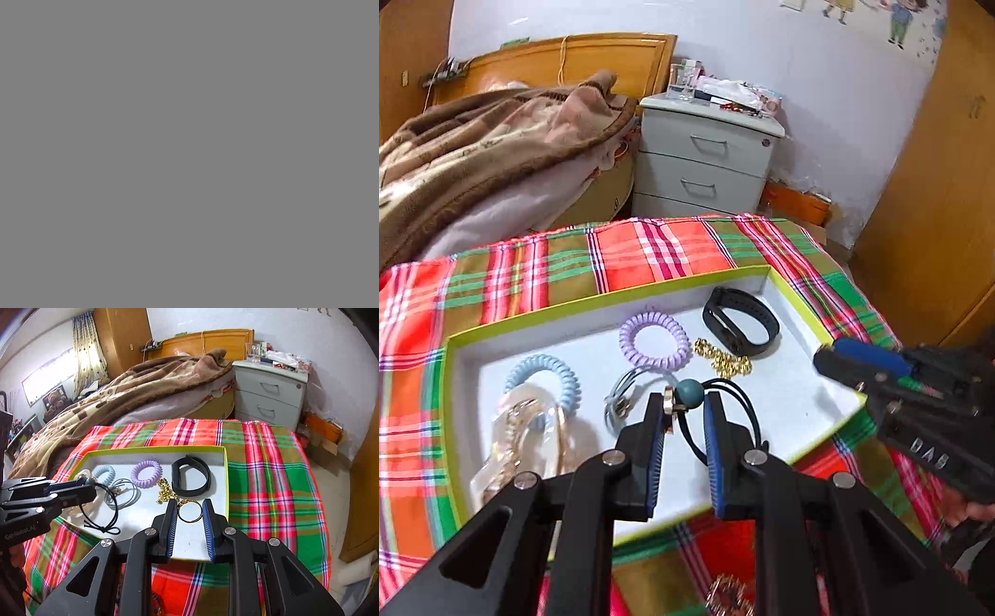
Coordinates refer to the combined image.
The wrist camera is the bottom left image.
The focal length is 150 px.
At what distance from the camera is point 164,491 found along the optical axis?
0.20 meters

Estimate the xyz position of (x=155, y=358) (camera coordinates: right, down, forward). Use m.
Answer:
(-0.441, -1.424, 1.479)

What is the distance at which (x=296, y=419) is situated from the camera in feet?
1.82

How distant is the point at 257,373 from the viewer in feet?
1.82

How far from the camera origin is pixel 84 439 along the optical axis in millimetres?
377

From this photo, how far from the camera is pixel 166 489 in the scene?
0.20 meters

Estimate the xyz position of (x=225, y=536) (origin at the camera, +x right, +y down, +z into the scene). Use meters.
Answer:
(0.021, 0.039, 0.074)

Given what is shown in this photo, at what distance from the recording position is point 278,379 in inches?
19.62

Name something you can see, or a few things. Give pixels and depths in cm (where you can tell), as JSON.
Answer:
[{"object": "black cord", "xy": [110, 504]}, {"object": "yellow-green tray", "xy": [226, 478]}, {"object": "gold ring", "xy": [189, 511]}, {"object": "plaid cloth", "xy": [272, 474], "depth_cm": 19.3}]

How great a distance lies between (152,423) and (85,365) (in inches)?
97.63

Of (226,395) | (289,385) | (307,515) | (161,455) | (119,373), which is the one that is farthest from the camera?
(119,373)

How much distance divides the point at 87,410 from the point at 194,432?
772mm

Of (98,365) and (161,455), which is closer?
(161,455)

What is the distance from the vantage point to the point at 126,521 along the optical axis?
17.4cm

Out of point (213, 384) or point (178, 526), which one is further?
point (213, 384)

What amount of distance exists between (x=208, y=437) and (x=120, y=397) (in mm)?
459

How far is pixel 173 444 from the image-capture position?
0.26 meters

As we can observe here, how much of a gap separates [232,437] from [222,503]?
137mm
